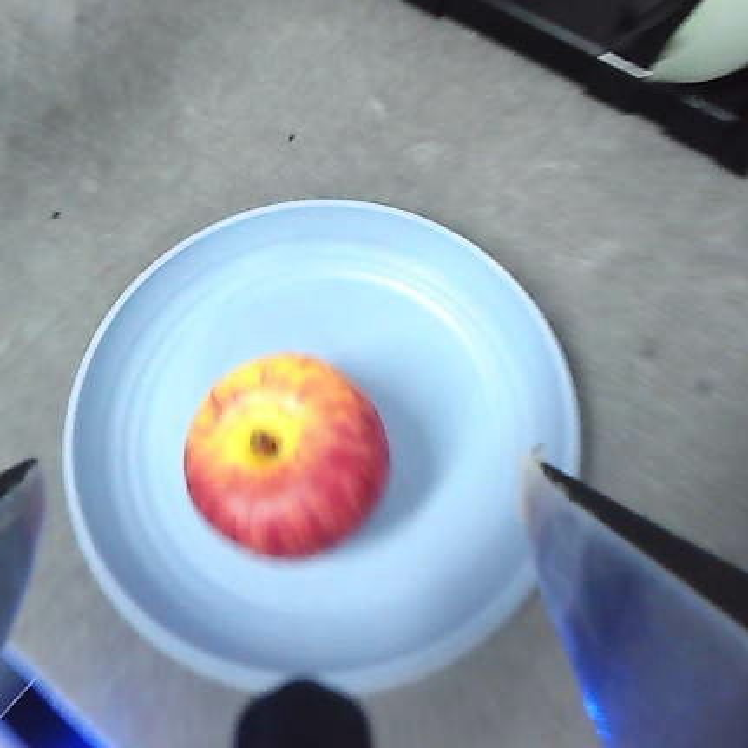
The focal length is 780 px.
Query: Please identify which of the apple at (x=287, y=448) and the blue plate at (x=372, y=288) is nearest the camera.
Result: Of the two, the apple at (x=287, y=448) and the blue plate at (x=372, y=288), the one nearest the camera is the apple.
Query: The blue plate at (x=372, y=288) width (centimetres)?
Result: The breadth of the blue plate at (x=372, y=288) is about 19.9 cm.
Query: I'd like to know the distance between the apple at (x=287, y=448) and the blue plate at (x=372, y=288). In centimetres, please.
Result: From the apple at (x=287, y=448) to the blue plate at (x=372, y=288) it is 11.4 cm.
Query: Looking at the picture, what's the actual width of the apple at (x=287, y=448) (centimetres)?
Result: To fit around the apple at (x=287, y=448), the fingers should spread 6.8 cm.
